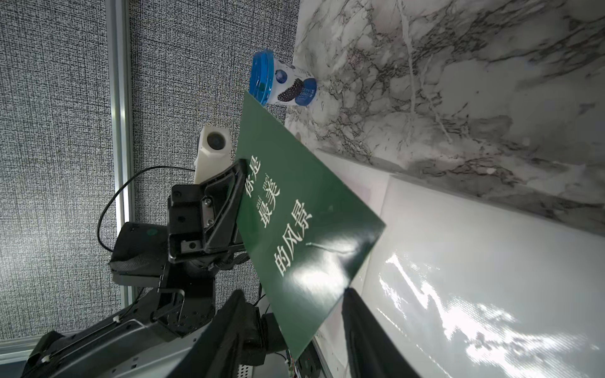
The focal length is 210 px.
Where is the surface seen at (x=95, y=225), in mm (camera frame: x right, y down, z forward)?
(-517, 103, 549)

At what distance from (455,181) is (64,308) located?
0.921 meters

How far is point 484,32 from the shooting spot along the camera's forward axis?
153 mm

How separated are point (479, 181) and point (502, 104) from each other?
0.162 ft

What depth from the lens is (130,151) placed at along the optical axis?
516mm

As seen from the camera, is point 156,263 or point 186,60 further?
point 186,60

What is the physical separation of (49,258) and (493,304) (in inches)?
33.65

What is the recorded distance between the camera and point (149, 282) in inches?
9.24

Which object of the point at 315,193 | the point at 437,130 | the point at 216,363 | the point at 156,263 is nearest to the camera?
the point at 216,363

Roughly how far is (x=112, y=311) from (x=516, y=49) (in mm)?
939

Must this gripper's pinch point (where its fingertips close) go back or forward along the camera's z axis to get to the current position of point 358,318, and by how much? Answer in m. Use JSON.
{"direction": "back", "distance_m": 0.021}

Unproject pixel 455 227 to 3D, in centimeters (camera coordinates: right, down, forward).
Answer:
(12.0, 3.1, 15.8)

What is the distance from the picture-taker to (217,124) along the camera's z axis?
585mm

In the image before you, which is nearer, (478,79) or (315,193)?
(315,193)

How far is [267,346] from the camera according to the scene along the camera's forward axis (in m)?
0.377

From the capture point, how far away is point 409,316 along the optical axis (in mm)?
187

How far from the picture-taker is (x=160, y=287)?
0.238 meters

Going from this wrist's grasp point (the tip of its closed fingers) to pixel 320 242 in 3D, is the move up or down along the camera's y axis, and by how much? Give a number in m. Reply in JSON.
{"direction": "up", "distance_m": 0.024}

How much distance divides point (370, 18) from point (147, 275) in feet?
1.280

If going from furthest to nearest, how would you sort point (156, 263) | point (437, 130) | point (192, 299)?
1. point (192, 299)
2. point (156, 263)
3. point (437, 130)

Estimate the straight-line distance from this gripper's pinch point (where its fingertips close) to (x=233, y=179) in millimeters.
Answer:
112

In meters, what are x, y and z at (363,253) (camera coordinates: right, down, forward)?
(0.028, 0.026, 0.084)

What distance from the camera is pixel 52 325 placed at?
578 mm

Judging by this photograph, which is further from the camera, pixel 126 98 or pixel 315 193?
pixel 126 98

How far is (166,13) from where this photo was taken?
1.596ft

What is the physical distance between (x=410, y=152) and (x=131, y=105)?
1.982 feet

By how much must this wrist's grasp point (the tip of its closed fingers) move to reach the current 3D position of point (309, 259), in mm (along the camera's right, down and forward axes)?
(7, -15, 13)
